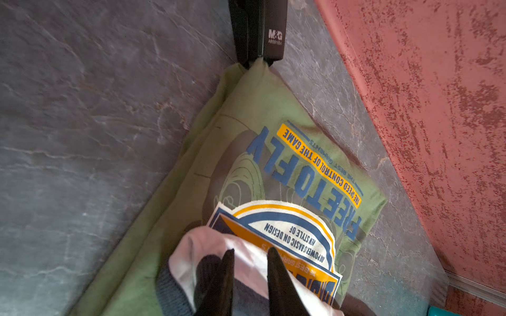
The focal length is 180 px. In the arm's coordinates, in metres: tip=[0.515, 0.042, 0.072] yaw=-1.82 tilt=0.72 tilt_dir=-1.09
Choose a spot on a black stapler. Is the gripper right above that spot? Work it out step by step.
Black stapler: pixel (257, 16)
Going straight down, the gripper lands at: (221, 234)
Offset right in the image ≈ 0.022 m
Offset up in the image ≈ 0.142 m
Image right, in the arm's axes = (cos(yaw), sin(yaw)) = (cos(-1.82), sin(-1.82)) = (-0.247, -0.969)
Image up, in the arm's axes = (-sin(yaw), cos(yaw)) = (0.969, -0.247)
Move = offset right · image right + offset up · image up = 0.022 · (-0.247, -0.969) + 0.142 · (0.969, -0.247) = (0.132, -0.056) m
Target = tip + move = (0.515, 0.042) + (0.132, -0.056) = (0.647, -0.014) m
Length of the move = √(0.132² + (-0.056)²) = 0.143 m
Lined up (within 0.02 m)? 0.143 ≥ 0.02, so no
